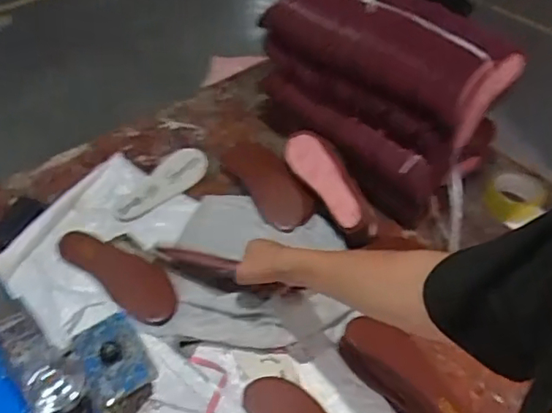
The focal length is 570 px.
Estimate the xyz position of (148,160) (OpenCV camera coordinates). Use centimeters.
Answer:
(-25.0, -8.9, 110.1)

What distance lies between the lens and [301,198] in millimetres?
1025

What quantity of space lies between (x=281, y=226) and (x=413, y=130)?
0.915ft

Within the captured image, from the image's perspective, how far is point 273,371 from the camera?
2.623 feet

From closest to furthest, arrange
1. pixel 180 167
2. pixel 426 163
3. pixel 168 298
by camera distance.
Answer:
pixel 168 298 → pixel 426 163 → pixel 180 167

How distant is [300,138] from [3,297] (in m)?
0.581

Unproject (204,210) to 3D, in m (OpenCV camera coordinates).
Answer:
(-0.127, 0.007, 1.004)

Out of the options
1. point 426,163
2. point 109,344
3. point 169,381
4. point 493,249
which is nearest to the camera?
point 493,249

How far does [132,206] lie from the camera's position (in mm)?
997

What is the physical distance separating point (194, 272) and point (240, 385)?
200 millimetres

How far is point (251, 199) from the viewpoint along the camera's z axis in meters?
1.028

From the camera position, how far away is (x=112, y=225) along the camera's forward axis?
0.966m

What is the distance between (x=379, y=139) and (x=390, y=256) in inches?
16.58

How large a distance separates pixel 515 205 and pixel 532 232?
2.268 ft

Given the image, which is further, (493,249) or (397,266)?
(397,266)

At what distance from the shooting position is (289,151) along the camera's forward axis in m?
1.053

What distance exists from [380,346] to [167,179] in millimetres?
498

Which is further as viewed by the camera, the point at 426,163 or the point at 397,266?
the point at 426,163

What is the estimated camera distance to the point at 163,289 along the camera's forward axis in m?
0.869

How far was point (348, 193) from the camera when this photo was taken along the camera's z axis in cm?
95.1

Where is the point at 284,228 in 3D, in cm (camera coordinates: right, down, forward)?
(1.5, 3.9, 99.3)

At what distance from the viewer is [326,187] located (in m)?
0.995

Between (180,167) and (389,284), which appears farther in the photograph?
(180,167)
